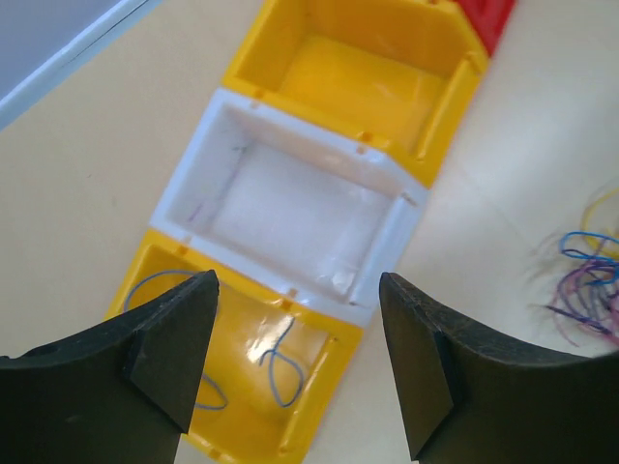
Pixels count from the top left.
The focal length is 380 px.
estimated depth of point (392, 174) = 0.272 m
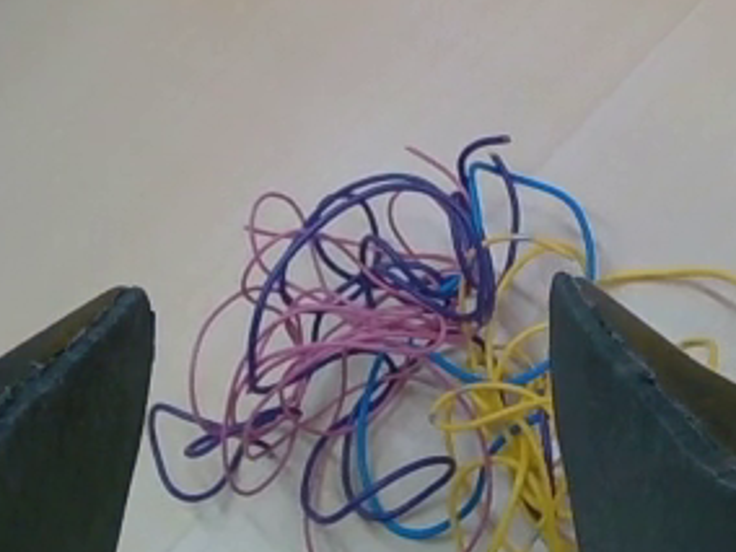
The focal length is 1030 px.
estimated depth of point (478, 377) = 0.257 m
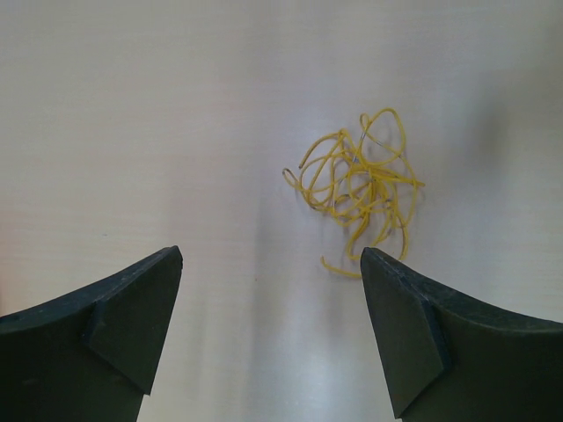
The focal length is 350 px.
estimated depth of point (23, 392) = 0.063 m
